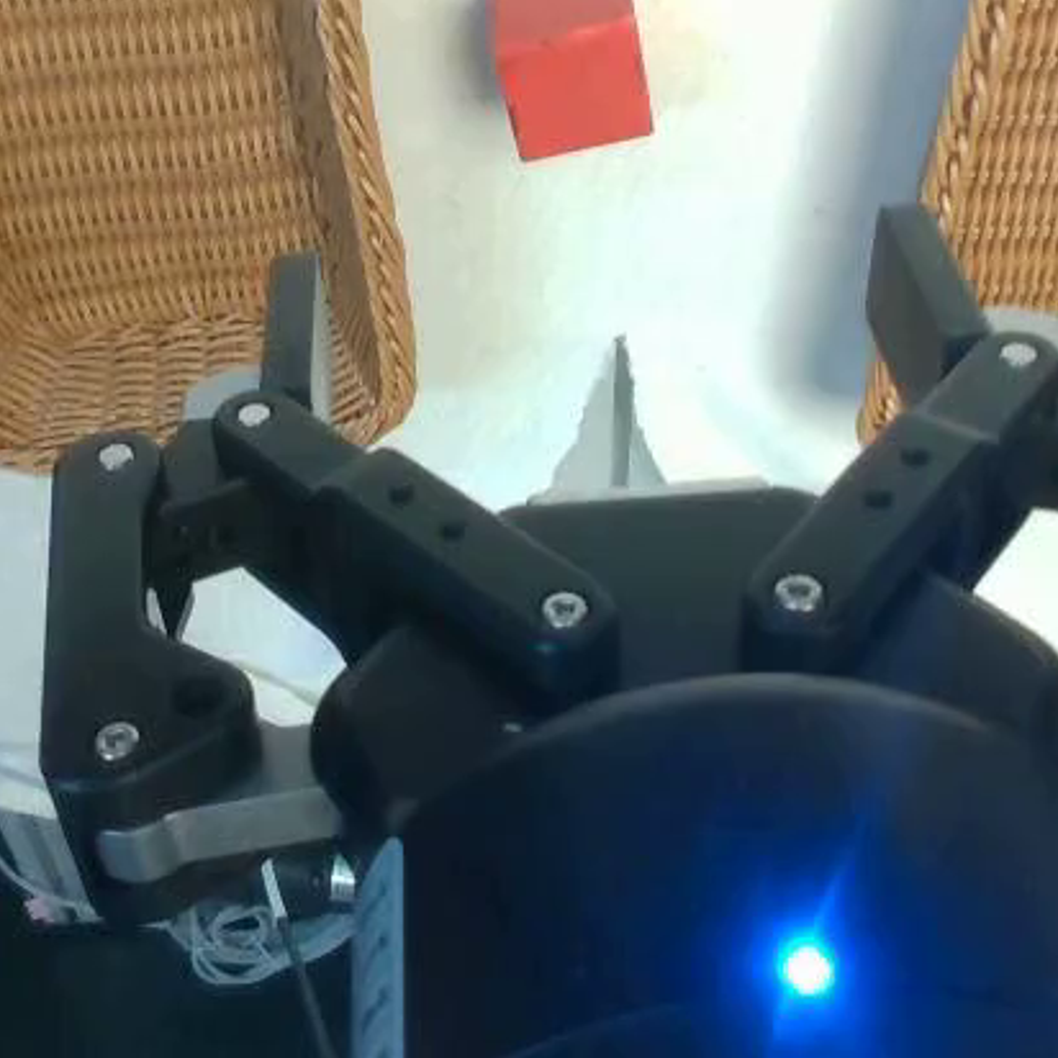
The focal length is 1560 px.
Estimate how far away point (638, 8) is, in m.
0.562
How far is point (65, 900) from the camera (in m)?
1.057
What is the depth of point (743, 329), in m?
0.674
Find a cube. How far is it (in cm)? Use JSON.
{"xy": [568, 55], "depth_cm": 52.1}
